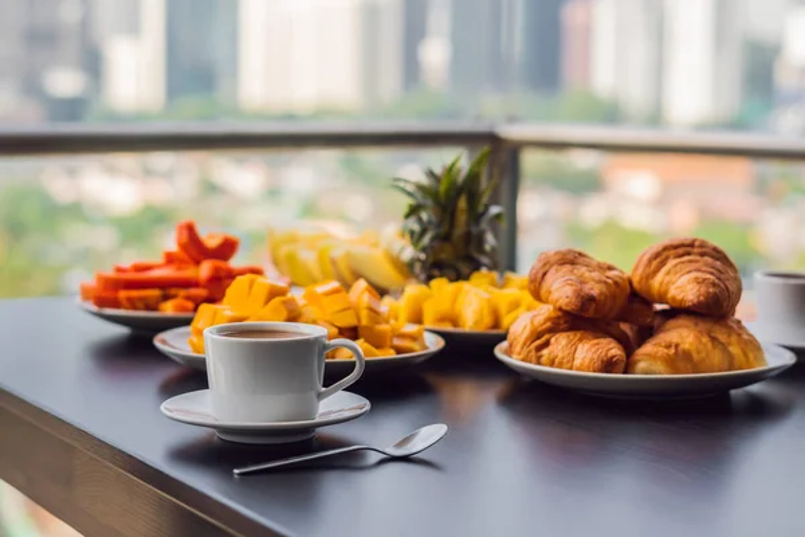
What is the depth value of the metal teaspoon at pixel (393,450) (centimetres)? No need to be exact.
The distance from the camera to the metal teaspoon at pixel (393,450) is 142 centimeters.
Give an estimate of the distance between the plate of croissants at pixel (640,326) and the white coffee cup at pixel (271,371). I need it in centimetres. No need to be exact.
From the plate of croissants at pixel (640,326) to the white coffee cup at pixel (271,371) it is 34 centimeters.
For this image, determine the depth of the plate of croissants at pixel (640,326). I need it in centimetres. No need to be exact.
The distance from the camera to the plate of croissants at pixel (640,326) is 163 centimeters.
